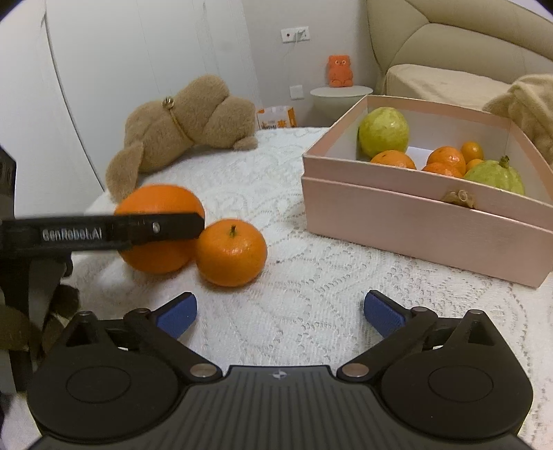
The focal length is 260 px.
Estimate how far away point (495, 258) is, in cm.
13.8
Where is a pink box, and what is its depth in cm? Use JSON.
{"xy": [414, 221], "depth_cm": 16.2}
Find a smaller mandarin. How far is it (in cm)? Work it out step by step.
Position in the image: (230, 258)
Edge pixels: (195, 253), (267, 253)
Size in the image = 267 - 195 = 72 px
Physical size: about 5.0 cm
Distance from the camera = focal length * physical size / size in the image = 260 * 5.0 / 72 = 18.1 cm
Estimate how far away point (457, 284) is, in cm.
15.1
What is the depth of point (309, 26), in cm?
128.8
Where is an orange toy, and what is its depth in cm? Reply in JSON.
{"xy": [340, 70], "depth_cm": 136.8}
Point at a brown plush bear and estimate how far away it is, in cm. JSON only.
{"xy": [186, 121], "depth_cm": 33.9}
